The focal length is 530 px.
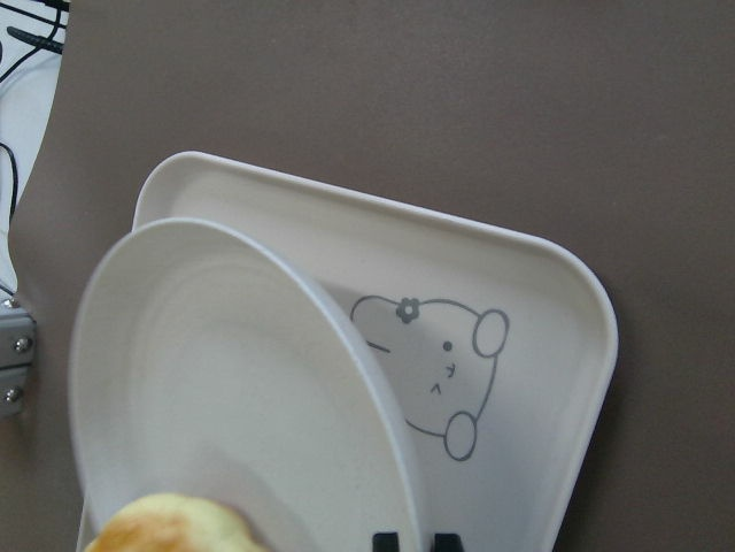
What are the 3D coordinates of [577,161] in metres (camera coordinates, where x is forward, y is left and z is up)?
(0.178, -0.070, 0.038)

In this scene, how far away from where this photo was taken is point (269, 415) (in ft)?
0.68

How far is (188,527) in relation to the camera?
7.98 inches

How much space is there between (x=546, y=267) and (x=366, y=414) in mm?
80

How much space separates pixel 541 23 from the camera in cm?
18.3

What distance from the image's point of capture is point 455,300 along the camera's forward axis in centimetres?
19.9

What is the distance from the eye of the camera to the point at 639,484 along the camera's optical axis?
172mm

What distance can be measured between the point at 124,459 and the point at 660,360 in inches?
9.11

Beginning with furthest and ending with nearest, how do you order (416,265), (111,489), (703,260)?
(111,489) → (416,265) → (703,260)

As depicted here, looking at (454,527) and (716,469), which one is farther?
(454,527)

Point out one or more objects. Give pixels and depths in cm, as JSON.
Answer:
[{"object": "tray", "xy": [552, 345], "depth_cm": 18.3}, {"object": "plate", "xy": [217, 381], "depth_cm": 22.3}]

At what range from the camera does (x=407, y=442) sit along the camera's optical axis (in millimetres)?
185

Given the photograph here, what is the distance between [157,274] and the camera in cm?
22.2

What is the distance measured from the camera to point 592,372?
0.583 ft

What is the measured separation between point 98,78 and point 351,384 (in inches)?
9.76

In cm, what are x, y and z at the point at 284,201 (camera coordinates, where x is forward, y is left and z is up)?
(23.7, 3.8, 3.2)

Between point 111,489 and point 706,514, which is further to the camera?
point 111,489
